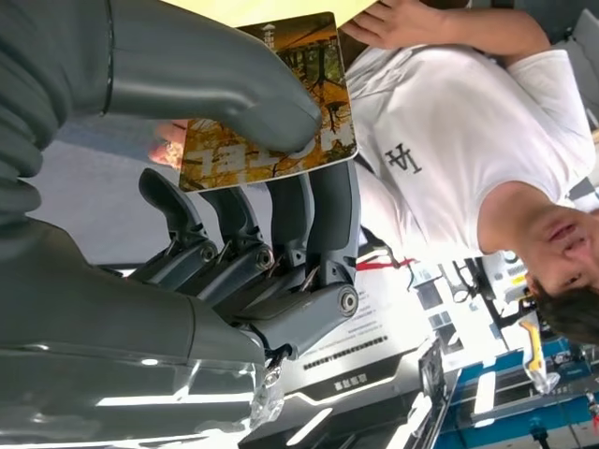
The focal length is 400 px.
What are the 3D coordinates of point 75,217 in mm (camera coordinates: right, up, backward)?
(-1169, 37, -2137)

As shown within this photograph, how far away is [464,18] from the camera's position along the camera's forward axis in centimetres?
69.4

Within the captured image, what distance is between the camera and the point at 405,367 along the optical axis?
551.4 cm

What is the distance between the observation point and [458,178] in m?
0.783

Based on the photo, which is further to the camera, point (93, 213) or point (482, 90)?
point (93, 213)

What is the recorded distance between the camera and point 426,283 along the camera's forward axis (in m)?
5.638

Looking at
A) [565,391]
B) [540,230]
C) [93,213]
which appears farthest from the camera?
[565,391]

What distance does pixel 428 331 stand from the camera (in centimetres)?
563.2

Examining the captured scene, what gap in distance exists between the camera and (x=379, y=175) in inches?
33.99

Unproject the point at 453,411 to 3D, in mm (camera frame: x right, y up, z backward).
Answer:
(1415, -1715, -3608)

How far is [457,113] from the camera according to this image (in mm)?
778

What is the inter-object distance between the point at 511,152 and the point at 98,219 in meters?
2.125

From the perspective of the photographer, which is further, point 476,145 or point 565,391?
point 565,391

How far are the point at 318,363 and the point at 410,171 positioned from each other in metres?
5.689

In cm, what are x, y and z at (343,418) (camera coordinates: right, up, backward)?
(59.2, -257.1, -526.3)

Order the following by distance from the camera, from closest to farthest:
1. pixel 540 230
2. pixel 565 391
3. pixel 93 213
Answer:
1. pixel 540 230
2. pixel 93 213
3. pixel 565 391

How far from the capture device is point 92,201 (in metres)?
2.061

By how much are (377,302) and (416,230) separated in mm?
5369

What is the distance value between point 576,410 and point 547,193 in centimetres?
308.3

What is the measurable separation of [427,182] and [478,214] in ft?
0.385

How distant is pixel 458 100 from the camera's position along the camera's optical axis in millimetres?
776

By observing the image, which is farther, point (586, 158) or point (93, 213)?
point (93, 213)

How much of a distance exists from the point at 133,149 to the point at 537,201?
1.641 meters
